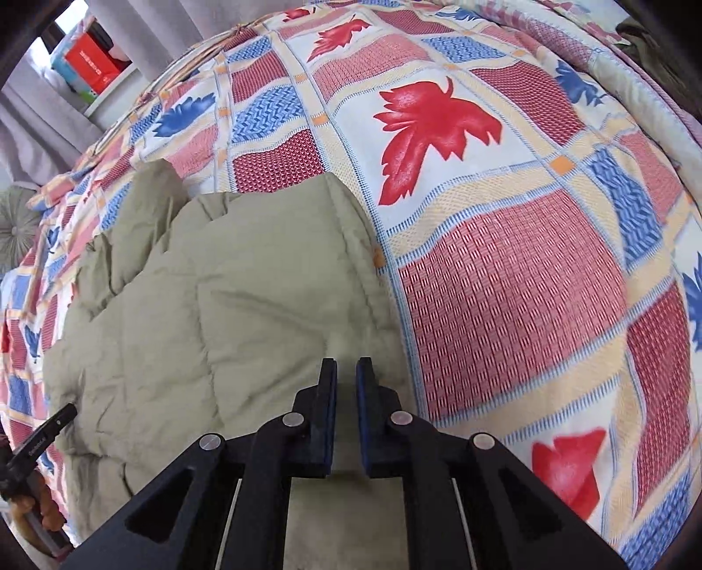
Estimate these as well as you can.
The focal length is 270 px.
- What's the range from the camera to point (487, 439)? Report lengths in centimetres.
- ~6.5 cm.
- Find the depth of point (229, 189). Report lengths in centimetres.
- ~24.3 cm.
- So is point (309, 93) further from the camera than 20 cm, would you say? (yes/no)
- Yes.
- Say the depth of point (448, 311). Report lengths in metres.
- ~0.143 m.
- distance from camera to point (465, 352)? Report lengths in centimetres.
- ~13.2 cm.
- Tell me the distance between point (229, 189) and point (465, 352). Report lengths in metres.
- ~0.256 m.
